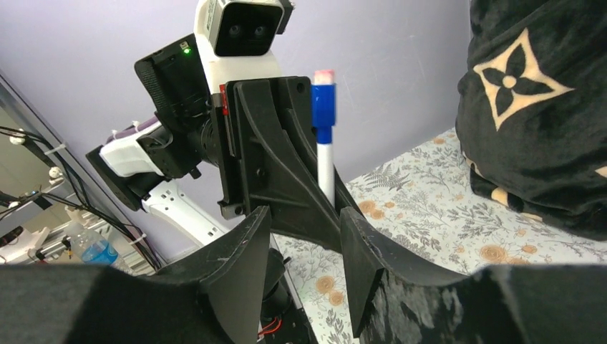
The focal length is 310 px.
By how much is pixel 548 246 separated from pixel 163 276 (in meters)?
0.63

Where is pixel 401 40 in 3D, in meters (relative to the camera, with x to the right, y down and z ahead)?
(0.237, -0.335, 0.765)

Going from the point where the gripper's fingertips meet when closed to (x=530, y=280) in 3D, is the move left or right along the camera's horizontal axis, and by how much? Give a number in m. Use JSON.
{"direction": "right", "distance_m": 0.025}

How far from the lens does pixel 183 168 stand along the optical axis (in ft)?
1.03

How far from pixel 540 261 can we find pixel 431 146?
1.344ft

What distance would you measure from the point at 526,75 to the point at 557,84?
4.2 centimetres

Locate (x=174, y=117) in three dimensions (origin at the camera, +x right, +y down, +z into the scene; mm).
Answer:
(-119, -52, 277)

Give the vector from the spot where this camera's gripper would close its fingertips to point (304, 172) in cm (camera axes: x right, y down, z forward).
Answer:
(0.0, -2.0, 4.0)

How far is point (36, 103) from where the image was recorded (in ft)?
1.90

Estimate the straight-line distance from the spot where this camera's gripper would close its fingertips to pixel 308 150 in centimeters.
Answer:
6.3

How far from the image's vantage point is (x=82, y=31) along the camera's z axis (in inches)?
21.90

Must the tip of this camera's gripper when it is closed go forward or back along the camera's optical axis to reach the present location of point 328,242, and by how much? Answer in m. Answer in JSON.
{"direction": "forward", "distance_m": 0.031}

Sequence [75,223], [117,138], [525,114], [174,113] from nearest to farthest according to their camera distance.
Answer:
[174,113], [117,138], [525,114], [75,223]

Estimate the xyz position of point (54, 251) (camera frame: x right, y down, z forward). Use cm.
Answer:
(-88.2, 26.7, 107.0)

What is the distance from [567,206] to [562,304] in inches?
24.33

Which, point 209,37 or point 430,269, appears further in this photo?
point 209,37

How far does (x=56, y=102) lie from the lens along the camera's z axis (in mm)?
588

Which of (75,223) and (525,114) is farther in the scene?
(75,223)

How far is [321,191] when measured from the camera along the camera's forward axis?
18.5cm

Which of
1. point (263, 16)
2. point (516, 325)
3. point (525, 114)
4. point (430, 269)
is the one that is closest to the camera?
point (516, 325)

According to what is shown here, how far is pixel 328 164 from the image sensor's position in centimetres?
18.0

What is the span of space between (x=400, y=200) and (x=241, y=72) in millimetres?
575

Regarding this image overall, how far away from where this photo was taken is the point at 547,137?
477 mm

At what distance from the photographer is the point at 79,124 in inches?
24.28

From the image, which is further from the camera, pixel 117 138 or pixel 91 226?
pixel 91 226

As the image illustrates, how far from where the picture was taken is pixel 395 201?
713mm

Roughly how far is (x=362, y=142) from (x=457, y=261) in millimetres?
412
